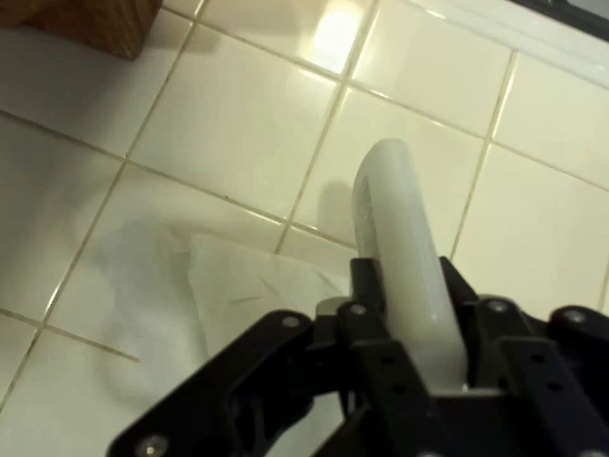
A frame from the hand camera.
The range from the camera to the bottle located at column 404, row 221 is 16.3 cm.
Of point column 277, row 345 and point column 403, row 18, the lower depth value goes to point column 277, row 345.
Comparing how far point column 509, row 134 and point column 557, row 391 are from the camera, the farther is point column 509, row 134.
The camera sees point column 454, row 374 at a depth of 12.7 cm.
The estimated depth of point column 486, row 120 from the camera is 33.8 cm.
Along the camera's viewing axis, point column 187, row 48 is 32.9 cm out.
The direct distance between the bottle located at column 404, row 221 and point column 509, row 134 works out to 21.9 cm.
